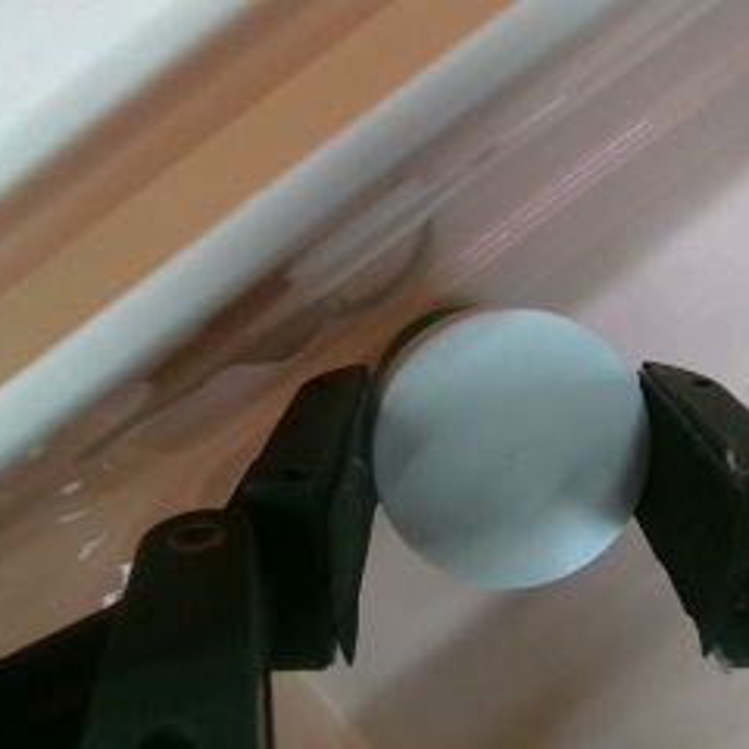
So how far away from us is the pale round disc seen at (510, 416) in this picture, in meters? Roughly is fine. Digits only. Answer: 0.09
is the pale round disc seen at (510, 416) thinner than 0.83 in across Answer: no
